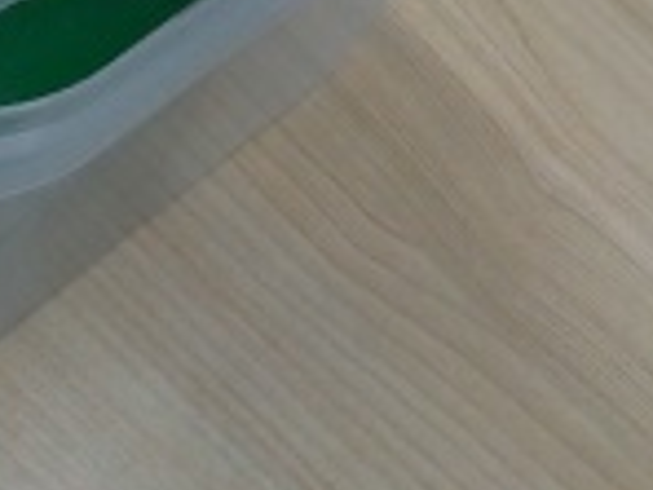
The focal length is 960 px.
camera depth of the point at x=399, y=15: 29.0cm
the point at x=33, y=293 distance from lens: 19.7cm
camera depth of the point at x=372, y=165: 26.2cm
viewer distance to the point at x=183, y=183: 22.8cm
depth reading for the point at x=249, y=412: 21.8cm
